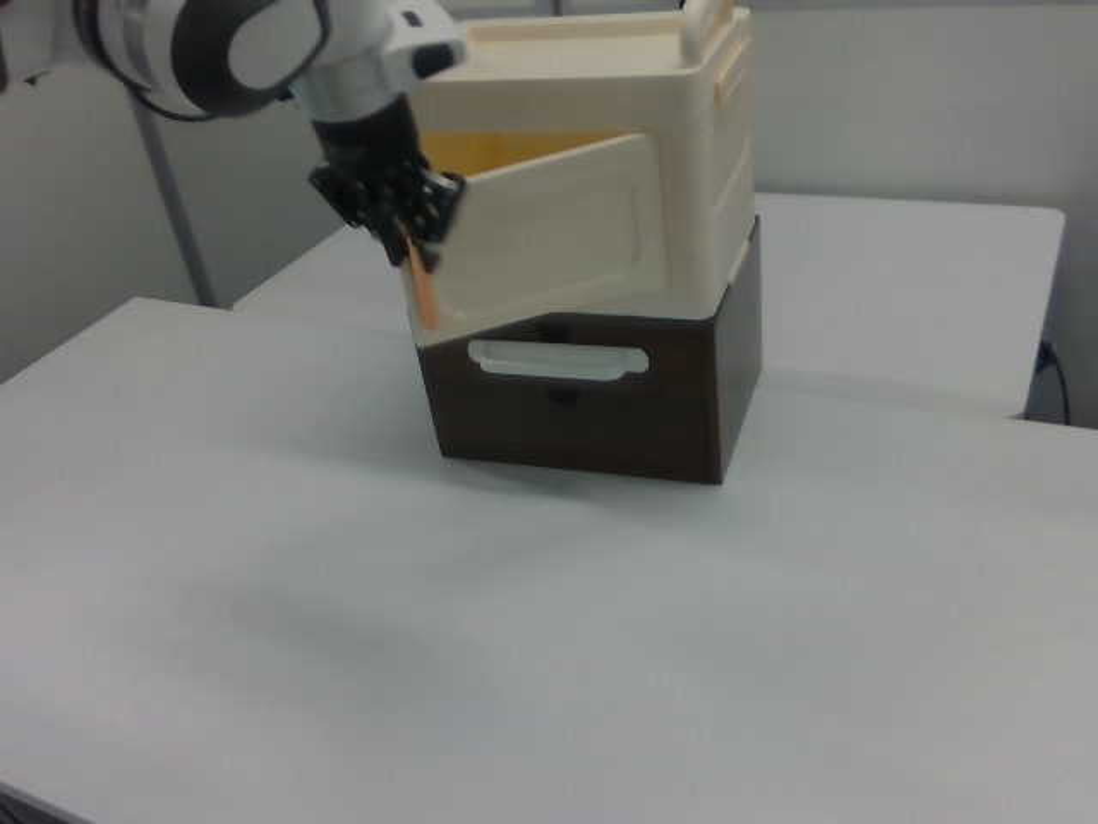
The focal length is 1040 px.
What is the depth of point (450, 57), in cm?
75.5
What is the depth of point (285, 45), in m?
0.65
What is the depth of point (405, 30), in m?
0.74
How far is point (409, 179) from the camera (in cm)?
81.7
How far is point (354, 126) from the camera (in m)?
0.76
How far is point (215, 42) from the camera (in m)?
0.61
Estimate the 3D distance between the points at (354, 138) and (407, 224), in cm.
10.3
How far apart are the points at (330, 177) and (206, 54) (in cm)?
24.6
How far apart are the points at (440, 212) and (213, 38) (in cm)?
25.3
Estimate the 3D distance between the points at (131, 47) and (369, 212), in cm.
25.3
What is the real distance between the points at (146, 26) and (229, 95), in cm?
5.9
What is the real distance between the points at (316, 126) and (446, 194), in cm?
11.0
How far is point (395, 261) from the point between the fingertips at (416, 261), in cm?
1.8
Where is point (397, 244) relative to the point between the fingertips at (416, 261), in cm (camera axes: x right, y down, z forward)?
-1.5, -1.4, -0.9
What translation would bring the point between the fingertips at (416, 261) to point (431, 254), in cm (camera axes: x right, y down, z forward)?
1.7, -0.2, -2.7
